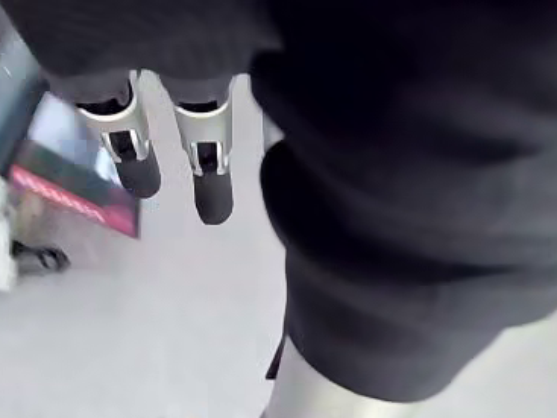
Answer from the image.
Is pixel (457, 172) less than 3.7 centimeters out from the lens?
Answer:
no
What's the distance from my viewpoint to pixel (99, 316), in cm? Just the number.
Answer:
72.5
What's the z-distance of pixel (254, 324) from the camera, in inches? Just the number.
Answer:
31.9
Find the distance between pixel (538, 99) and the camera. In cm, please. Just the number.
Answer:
6.9
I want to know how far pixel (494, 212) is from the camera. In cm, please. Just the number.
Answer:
8.9
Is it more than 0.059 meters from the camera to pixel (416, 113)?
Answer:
yes
